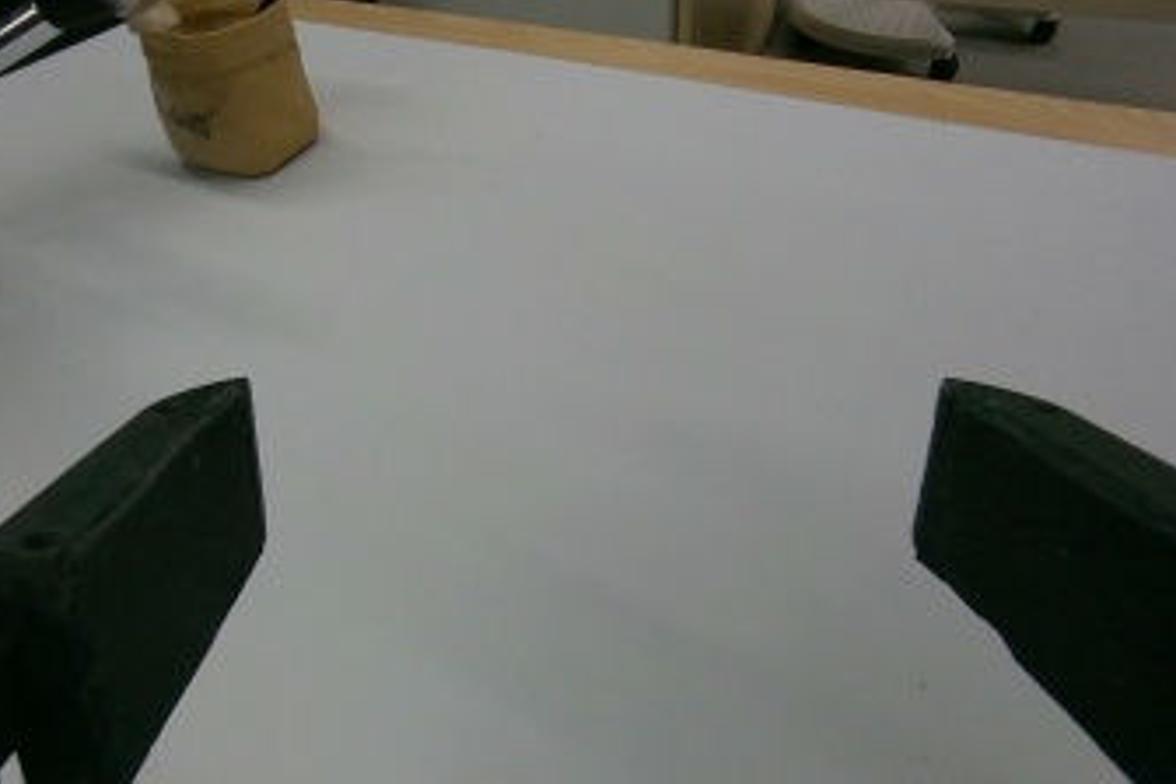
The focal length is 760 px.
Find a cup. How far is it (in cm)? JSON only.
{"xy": [232, 92], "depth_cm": 37.5}
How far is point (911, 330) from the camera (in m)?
0.278
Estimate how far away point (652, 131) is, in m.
0.405
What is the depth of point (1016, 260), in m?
0.300
